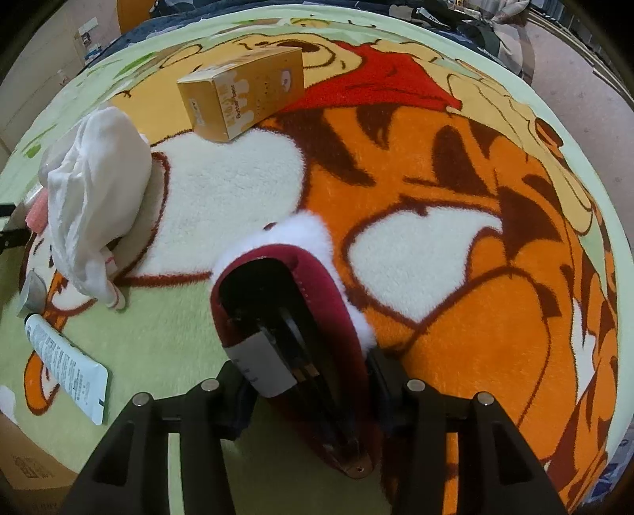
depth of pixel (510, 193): 13.7 cm.
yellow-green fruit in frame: 0.
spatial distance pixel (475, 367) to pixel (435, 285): 5.1 cm.
